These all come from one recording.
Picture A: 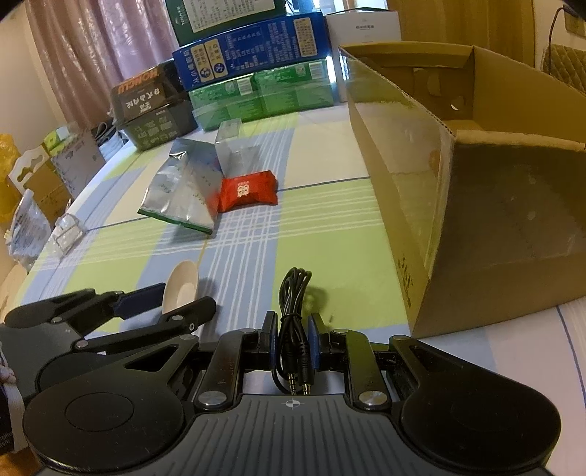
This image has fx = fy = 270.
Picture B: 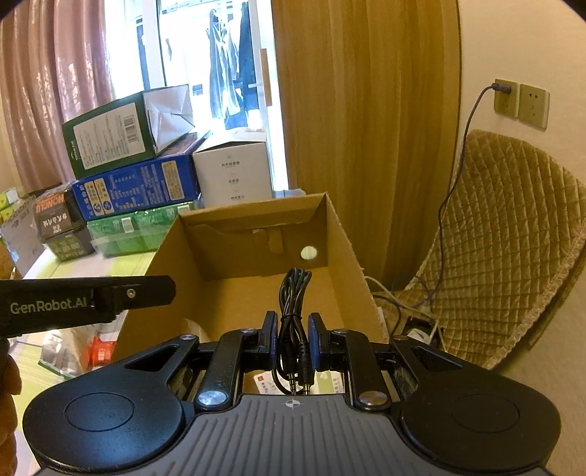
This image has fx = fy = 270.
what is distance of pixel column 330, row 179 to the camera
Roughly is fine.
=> 26 in
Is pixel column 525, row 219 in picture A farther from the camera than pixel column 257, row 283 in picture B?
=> no
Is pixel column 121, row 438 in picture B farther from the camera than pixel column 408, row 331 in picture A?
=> no
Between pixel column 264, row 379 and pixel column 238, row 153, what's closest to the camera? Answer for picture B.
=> pixel column 264, row 379
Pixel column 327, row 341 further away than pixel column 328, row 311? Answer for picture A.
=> no
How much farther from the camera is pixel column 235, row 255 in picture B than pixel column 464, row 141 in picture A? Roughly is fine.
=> 13 in
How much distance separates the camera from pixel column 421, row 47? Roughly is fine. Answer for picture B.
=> 19 in
